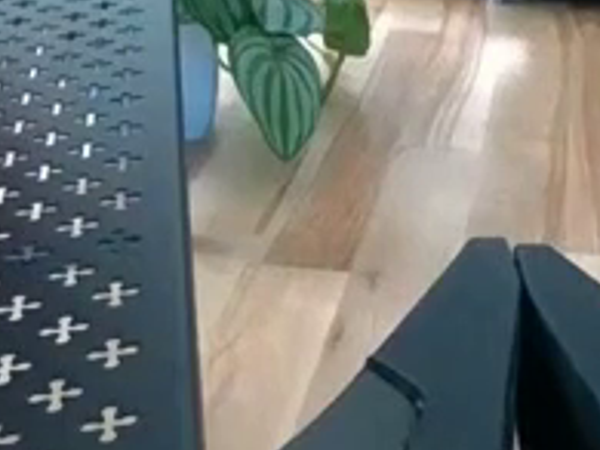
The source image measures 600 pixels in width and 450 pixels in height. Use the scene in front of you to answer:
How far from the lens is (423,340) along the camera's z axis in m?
0.08

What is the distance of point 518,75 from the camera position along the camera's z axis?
0.56m

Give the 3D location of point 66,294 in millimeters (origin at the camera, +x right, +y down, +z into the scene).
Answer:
(-37, 11, 170)

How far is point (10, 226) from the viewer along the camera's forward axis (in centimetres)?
18.9

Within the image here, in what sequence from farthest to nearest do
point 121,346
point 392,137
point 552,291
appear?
point 392,137 > point 121,346 > point 552,291

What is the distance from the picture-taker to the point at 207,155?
499 mm

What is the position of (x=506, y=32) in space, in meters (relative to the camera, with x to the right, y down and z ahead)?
(0.132, -0.123, 0.620)

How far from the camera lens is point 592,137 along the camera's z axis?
494 mm

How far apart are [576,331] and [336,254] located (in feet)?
1.10

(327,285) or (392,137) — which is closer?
(327,285)

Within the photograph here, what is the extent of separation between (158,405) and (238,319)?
240mm

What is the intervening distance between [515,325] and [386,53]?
20.69 inches

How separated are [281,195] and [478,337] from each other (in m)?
0.38

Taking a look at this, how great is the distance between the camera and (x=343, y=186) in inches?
18.33

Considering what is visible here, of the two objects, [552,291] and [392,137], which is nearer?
[552,291]

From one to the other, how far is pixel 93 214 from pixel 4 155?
34 mm

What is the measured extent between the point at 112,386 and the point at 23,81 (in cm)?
11.6

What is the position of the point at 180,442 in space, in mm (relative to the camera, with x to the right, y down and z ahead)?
(-16, 29, 141)

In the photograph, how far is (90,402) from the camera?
148mm

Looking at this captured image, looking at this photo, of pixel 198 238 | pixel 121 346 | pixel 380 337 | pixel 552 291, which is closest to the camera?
pixel 552 291

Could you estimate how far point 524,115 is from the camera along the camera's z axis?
0.52m

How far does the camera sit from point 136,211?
0.622ft
